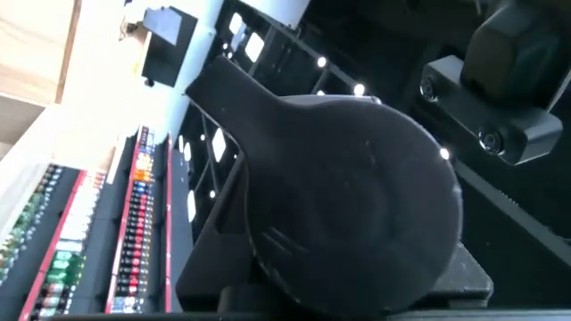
Pixel 550,93 is at a depth of 17.1 centimetres.
The nearer to the camera, of pixel 556,59 and pixel 451,90, is pixel 556,59.
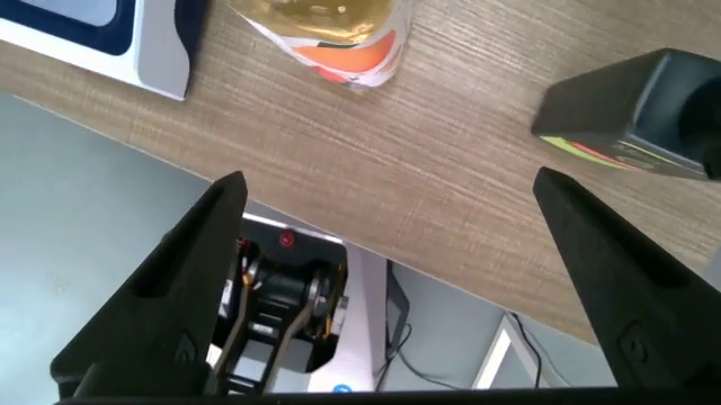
Pixel 91,185 is at a depth of 107.7 centimetres.
The nearer to the camera, of pixel 136,57 and pixel 500,143, is pixel 136,57.
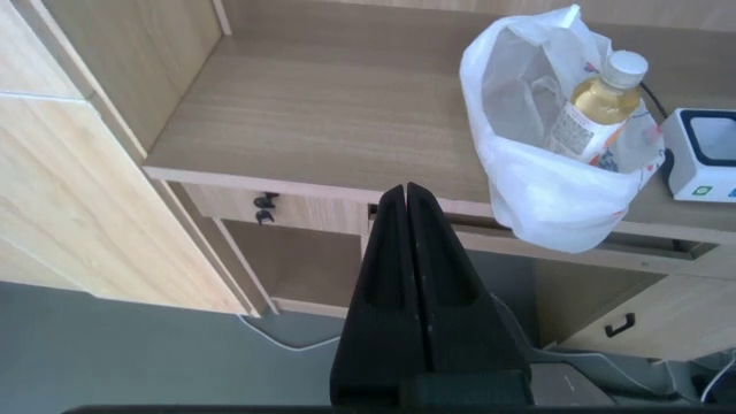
Pixel 221,153 is at a depth of 55.8 centimetres.
The nearer to the camera, of pixel 89,331 and pixel 158,237, is pixel 158,237.
